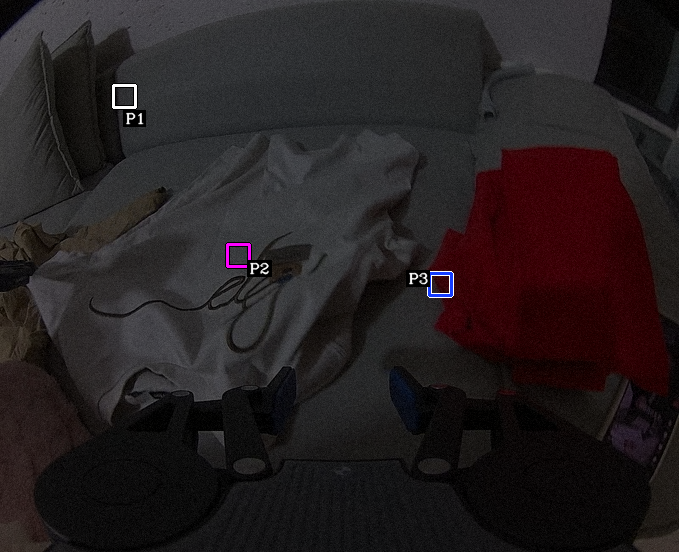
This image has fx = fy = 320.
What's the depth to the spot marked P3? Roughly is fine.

29 cm

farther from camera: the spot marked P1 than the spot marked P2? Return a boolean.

true

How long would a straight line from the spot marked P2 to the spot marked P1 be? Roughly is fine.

69 cm

